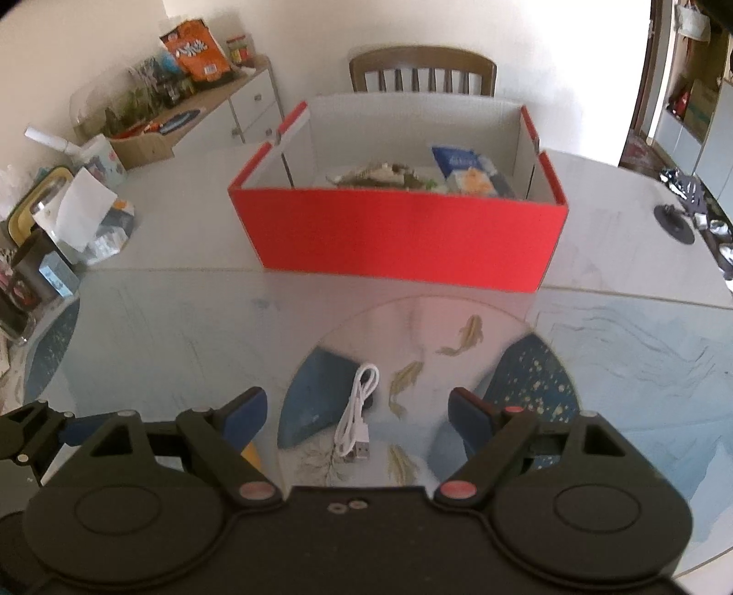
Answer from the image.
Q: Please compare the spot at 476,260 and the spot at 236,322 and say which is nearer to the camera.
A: Closer: the spot at 476,260
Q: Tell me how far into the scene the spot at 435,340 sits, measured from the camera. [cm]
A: The spot at 435,340 sits about 27.2 centimeters away.
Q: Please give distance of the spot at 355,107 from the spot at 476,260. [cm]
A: Straight line: 24.7 centimeters.
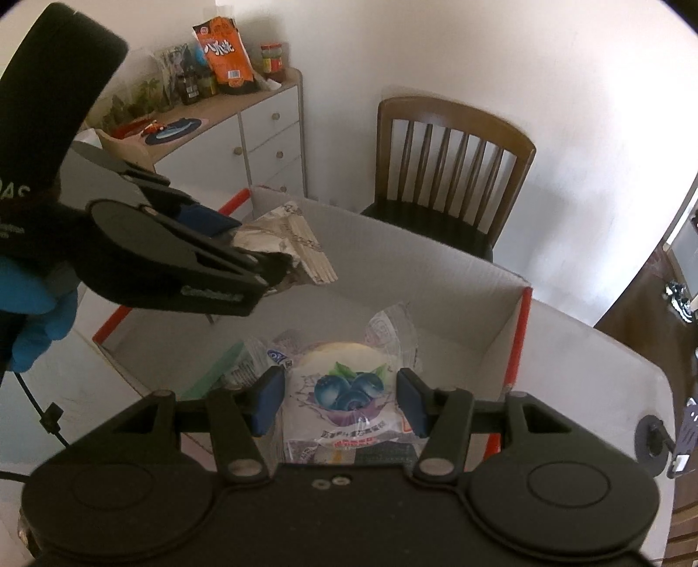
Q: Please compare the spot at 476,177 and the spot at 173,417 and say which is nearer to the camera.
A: Closer: the spot at 173,417
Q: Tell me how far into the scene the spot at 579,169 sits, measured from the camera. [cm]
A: The spot at 579,169 sits about 63.6 centimeters away.
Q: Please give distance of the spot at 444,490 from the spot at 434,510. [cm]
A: Straight line: 0.7 centimeters.
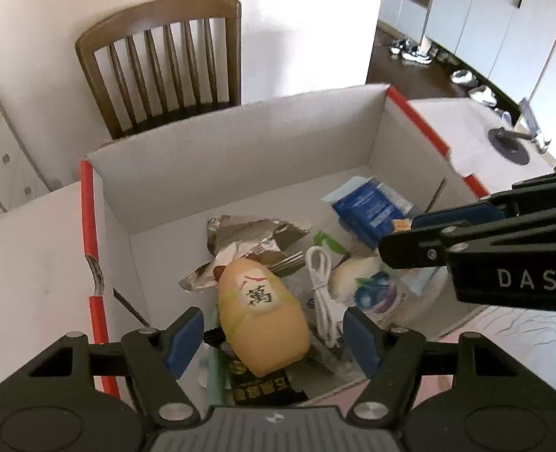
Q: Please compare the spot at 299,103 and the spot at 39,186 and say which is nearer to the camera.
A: Closer: the spot at 299,103
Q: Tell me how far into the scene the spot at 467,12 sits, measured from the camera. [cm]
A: The spot at 467,12 sits about 154.2 centimeters away.
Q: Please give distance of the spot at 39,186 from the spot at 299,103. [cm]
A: Straight line: 86.3 centimeters.
